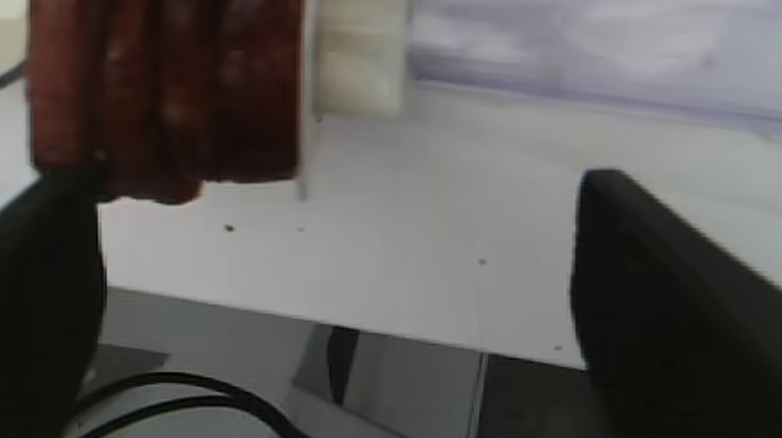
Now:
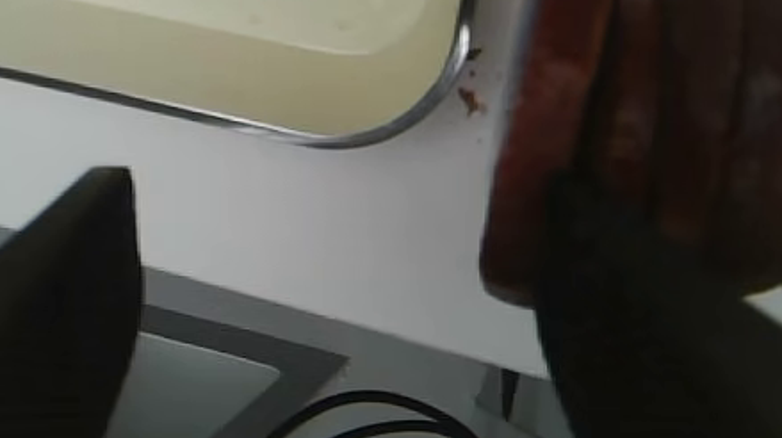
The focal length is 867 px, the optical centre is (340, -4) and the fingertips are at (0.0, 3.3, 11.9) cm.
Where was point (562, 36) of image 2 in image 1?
out of view
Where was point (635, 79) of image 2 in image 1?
out of view
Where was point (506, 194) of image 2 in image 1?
[34, 98]
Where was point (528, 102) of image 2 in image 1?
[35, 15]
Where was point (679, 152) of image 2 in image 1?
[164, 47]
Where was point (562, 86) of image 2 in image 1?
out of view
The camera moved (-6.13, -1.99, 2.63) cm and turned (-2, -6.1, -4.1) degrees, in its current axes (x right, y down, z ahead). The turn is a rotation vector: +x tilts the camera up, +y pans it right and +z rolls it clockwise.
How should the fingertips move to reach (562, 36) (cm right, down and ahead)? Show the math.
Match in image 1: out of view, so can't triangulate
Depth by eye ≈ 12.1 cm
Right of the camera = (x - centre x) * depth / focal length = (562 - 340) * 12.1 / 867 = 3.1 cm
Down from the camera = (y - centre y) * depth / focal length = (36 - (-4)) * 12.1 / 867 = 0.6 cm
Offset = (right, down, depth) - fingertips = (3.1, 0.6, 12.1) - (0.0, 3.3, 11.9) = (3.1, -2.7, 0.2) cm
Between the fingers? no
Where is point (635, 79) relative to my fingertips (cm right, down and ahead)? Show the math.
Match in image 1: out of view, so can't triangulate
Depth by eye ≈ 12.2 cm
Right of the camera = (x - centre x) * depth / focal length = (635 - 340) * 12.2 / 867 = 4.2 cm
Down from the camera = (y - centre y) * depth / focal length = (79 - (-4)) * 12.2 / 867 = 1.2 cm
Offset = (right, down, depth) - fingertips = (4.2, 1.2, 12.2) - (0.0, 3.3, 11.9) = (4.2, -2.1, 0.3) cm
Between the fingers? no
